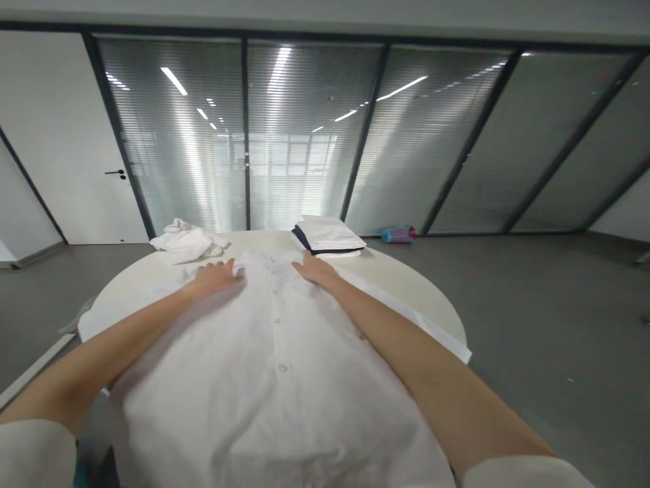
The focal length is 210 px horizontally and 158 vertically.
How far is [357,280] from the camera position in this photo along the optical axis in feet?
1.844

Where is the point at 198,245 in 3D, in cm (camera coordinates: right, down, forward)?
(-36.3, 0.4, 55.3)

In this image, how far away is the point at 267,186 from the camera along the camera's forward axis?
5.459 meters

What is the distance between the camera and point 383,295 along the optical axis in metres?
0.508

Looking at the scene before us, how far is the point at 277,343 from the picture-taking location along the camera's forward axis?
13.32 inches

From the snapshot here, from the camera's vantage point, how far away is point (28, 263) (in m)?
1.454

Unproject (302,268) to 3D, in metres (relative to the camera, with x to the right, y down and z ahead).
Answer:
(-0.054, 0.078, 0.520)

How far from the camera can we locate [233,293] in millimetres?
425

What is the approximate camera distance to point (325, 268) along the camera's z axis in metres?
0.495

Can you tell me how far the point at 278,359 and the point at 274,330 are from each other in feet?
0.192

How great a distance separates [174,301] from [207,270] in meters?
0.112

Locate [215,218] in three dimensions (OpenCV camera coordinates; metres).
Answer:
(-2.766, -0.876, 5.044)

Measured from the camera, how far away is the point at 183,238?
54.6cm

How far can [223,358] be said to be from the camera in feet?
0.926
